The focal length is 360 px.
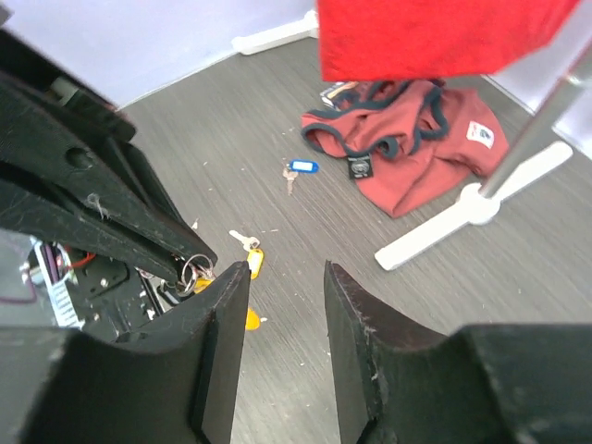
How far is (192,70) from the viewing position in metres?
0.753

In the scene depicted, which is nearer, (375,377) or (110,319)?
(375,377)

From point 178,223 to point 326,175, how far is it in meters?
0.452

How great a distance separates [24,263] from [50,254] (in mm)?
39

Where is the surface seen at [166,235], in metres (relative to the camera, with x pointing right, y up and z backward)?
(-0.055, -0.004, -0.162)

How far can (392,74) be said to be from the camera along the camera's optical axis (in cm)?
50.3

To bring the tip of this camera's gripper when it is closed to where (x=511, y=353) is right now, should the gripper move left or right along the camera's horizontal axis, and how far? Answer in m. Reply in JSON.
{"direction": "right", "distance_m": 0.022}

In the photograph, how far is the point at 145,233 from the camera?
0.514 feet

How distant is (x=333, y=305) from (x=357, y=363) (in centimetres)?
3.8

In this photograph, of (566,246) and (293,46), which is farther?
(293,46)

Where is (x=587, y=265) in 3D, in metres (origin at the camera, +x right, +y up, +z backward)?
(0.423, -0.055, -0.512)

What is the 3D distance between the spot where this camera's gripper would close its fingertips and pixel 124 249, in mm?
70

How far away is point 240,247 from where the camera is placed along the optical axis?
0.559 meters

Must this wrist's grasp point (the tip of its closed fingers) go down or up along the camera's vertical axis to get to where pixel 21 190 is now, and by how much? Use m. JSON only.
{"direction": "up", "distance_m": 0.031}

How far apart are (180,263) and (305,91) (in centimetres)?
59.9

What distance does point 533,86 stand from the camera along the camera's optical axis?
640 mm

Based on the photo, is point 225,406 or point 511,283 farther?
point 511,283

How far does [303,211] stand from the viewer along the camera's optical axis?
22.83 inches

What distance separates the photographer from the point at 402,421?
0.185 feet

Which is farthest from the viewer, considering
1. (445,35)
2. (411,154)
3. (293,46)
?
(293,46)

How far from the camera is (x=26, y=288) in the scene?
1.794 ft

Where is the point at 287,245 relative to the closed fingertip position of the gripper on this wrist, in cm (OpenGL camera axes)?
(-0.4, -1.2, -40.6)

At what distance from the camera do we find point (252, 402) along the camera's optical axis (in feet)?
1.508

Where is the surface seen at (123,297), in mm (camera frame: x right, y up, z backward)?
(-247, -105, -532)

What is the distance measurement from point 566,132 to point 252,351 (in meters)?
0.632

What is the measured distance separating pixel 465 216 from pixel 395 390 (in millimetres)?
538

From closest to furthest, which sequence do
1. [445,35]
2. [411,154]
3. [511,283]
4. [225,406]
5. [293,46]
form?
[225,406], [445,35], [511,283], [411,154], [293,46]
